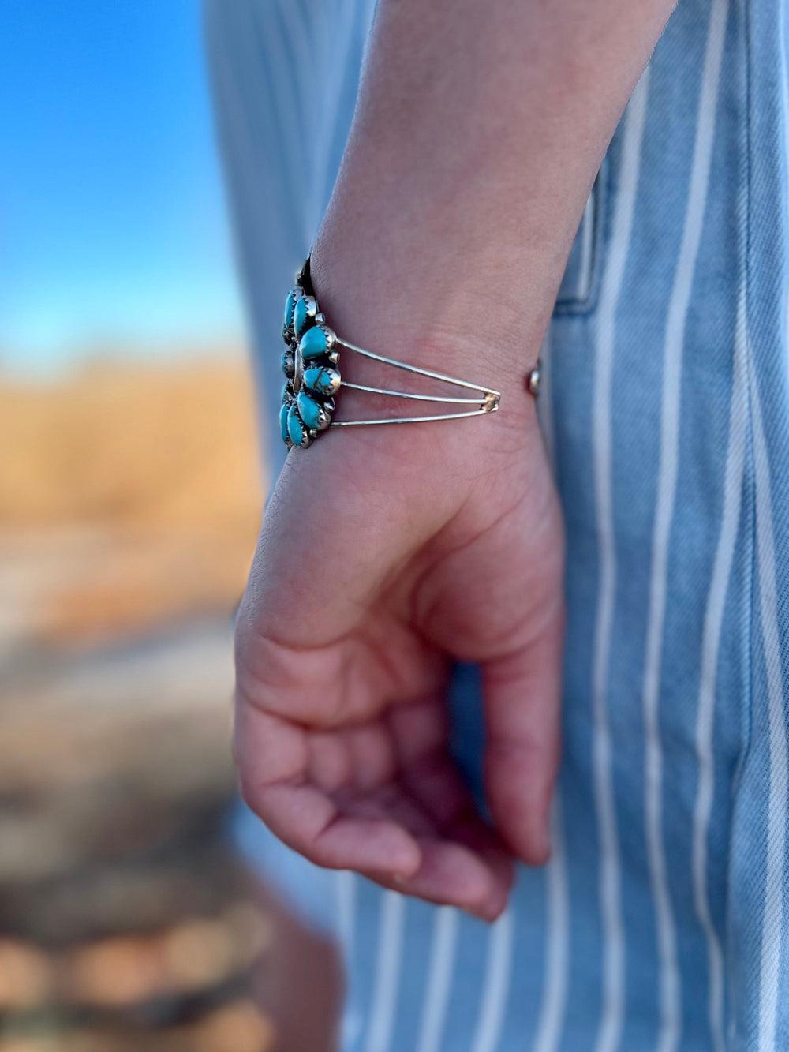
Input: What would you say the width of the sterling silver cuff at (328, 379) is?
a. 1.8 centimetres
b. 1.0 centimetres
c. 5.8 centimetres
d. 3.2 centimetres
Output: c
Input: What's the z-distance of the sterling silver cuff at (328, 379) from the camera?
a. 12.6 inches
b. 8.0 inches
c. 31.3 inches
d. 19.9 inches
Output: a
